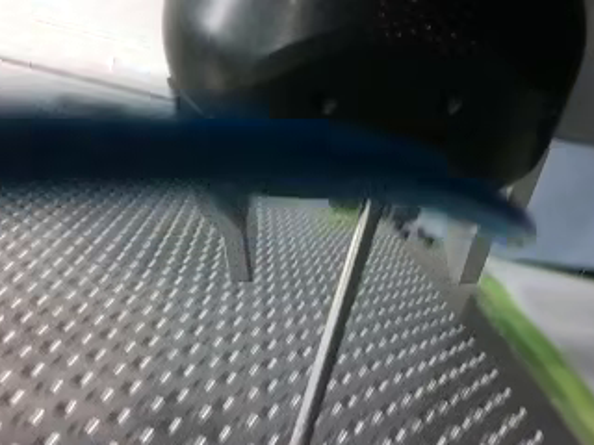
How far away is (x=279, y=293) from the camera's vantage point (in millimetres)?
380

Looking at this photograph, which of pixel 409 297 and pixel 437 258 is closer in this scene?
pixel 409 297

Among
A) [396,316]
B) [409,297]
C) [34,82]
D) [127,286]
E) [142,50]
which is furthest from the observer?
[142,50]

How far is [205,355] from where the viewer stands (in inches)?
11.01

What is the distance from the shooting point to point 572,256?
2.410ft

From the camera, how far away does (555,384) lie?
1.147 feet

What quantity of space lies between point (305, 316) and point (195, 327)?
0.078 m

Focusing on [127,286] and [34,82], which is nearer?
[127,286]

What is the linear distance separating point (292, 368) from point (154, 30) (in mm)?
1072

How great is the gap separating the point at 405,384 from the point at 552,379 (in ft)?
0.394

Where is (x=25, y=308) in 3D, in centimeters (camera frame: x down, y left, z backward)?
(4.2, 13.3, -27.9)

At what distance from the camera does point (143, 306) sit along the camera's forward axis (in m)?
0.313

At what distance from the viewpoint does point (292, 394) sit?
0.264 meters

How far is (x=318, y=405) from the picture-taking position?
0.212 m

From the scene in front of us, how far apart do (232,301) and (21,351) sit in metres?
0.129

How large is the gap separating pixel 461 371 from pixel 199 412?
17.0 centimetres

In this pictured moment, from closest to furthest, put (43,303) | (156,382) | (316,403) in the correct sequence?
1. (316,403)
2. (156,382)
3. (43,303)

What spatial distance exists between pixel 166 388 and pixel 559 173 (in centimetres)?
93.0

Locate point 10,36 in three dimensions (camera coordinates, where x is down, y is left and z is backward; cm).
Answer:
(-36.9, 56.7, -114.8)

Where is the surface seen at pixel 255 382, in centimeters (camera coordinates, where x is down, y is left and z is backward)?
(7.6, 2.0, -26.6)

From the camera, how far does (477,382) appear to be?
1.063ft

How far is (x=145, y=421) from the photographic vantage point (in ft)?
0.724
